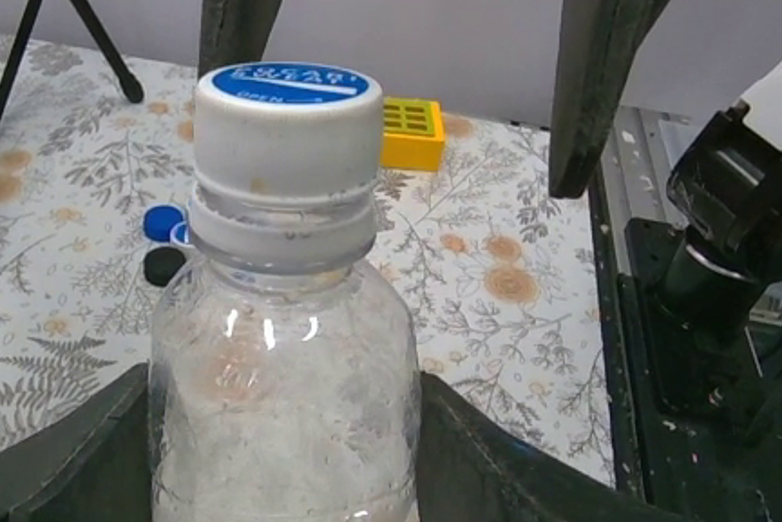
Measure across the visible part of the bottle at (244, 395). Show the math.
Physical size ≈ 4.8 cm
Edges: (150, 394), (418, 398)
Apparent size = √((418 − 150)² + (398 − 394)²) = 268 px
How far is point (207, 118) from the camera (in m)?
0.104
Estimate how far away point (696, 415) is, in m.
0.444
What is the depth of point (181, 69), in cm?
71.6
